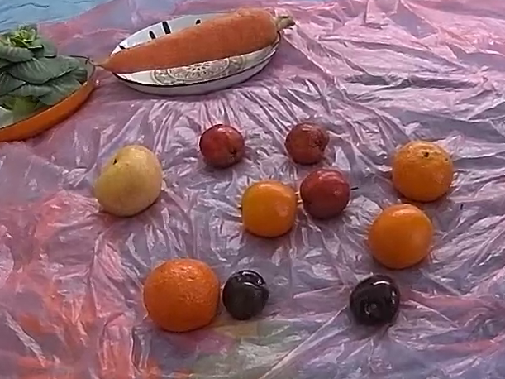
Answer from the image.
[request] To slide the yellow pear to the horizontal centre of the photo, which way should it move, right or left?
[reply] Right.
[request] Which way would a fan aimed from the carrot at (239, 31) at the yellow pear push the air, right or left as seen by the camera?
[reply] Left.
